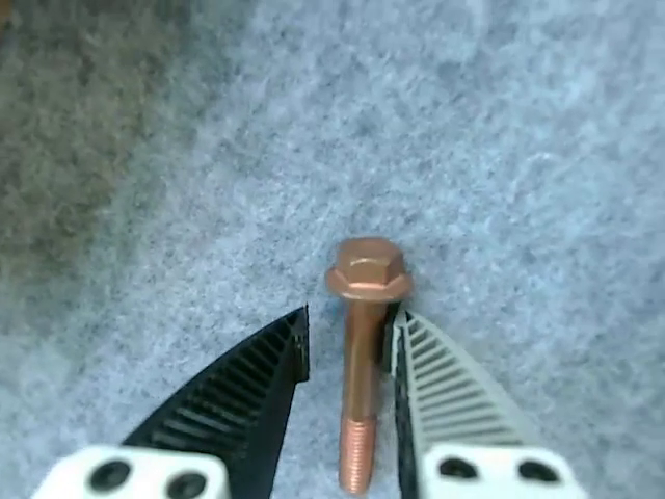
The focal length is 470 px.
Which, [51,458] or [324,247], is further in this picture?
[51,458]

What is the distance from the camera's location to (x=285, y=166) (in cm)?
10.9

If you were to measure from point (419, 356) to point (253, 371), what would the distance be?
36 mm

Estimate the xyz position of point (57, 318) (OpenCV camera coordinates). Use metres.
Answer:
(-0.075, 0.019, 0.129)

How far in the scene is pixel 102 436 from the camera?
0.140 metres

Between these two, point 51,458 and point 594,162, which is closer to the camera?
point 594,162

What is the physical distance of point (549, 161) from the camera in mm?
102

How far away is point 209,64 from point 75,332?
8.1cm

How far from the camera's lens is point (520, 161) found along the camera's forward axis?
0.338 feet

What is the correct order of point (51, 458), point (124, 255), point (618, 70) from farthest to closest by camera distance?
point (51, 458) > point (124, 255) > point (618, 70)

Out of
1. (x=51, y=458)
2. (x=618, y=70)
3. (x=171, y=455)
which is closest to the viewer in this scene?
(x=171, y=455)

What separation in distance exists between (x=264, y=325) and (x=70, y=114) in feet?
0.227

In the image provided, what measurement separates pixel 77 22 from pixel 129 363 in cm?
8.6

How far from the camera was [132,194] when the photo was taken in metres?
0.116

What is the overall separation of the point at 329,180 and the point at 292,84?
2.2 cm

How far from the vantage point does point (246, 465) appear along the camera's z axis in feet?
0.264

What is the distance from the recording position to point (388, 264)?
0.342 ft

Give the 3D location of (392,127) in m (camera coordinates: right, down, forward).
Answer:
(0.013, -0.027, 0.104)

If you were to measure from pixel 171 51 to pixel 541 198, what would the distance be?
88 millimetres

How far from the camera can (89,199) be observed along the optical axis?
11.7 centimetres

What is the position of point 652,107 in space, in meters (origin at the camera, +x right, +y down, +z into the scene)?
(0.066, -0.029, 0.097)

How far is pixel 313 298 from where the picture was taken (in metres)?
0.119

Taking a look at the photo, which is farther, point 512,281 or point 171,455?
point 512,281
